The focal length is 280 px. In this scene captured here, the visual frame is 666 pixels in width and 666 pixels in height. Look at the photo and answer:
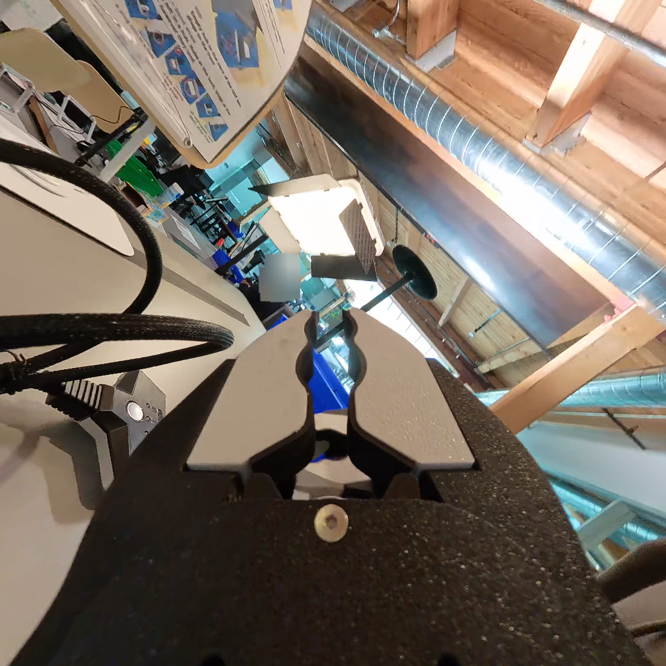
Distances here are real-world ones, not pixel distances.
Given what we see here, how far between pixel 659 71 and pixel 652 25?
0.209 m

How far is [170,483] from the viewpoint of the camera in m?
0.059

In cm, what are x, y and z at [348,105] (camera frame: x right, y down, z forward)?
(16.8, -253.4, 311.8)

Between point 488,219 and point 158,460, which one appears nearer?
point 158,460

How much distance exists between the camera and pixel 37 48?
1.062 m

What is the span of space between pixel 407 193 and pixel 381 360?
113.69 inches

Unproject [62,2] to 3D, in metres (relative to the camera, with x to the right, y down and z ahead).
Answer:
(-0.261, -0.319, 0.270)

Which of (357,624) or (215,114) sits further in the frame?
(215,114)

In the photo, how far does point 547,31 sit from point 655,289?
171.5cm

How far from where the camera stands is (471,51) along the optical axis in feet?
7.229

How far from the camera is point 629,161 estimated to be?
1.783 m

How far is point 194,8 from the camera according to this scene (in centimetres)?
34.0

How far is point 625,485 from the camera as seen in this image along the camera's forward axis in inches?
96.28

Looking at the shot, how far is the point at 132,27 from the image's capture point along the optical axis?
31.6 centimetres

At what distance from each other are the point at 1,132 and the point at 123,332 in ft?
1.419

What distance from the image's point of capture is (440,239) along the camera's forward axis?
7.536 feet

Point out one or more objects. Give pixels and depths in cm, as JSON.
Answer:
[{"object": "ceiling ducts", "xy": [468, 137], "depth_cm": 173.1}, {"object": "beige table", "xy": [54, 288], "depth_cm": 24.2}, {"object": "black hub", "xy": [126, 407], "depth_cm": 19.4}]

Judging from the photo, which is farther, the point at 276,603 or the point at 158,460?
the point at 158,460
